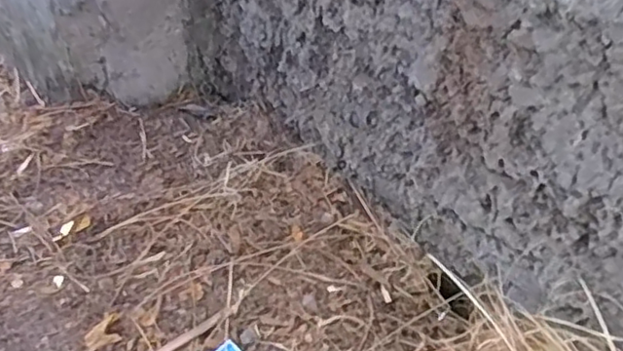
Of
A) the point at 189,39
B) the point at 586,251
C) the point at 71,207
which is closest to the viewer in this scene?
the point at 586,251

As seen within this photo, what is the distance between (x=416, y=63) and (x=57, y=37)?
770 mm

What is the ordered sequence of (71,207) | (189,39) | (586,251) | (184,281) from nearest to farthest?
(586,251) → (184,281) → (71,207) → (189,39)

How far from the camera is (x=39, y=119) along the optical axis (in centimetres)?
141.6

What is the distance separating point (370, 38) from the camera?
111.9 cm

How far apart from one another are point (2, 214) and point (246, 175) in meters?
0.472

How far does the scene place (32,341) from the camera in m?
1.039

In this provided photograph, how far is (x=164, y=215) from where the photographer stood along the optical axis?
120.8cm

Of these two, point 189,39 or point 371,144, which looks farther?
point 189,39

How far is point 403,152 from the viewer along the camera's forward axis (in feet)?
3.806

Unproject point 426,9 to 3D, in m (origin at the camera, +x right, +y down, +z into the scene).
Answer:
(0.177, -0.256, 1.014)

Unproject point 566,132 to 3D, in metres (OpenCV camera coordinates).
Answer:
(0.357, -0.061, 0.935)

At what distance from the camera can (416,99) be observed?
110.1cm

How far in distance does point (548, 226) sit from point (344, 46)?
457 millimetres

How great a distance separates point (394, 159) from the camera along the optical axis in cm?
118.2

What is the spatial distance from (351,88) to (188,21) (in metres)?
0.457

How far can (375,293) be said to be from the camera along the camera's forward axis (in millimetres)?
1107

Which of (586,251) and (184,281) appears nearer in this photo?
(586,251)

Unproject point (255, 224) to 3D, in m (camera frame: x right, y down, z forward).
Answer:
(-0.104, 0.091, 1.203)

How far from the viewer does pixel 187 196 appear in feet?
4.062

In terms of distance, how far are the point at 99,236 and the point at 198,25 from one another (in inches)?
20.47

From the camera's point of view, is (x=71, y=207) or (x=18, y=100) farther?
(x=18, y=100)

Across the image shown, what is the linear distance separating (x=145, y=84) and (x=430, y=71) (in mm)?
685
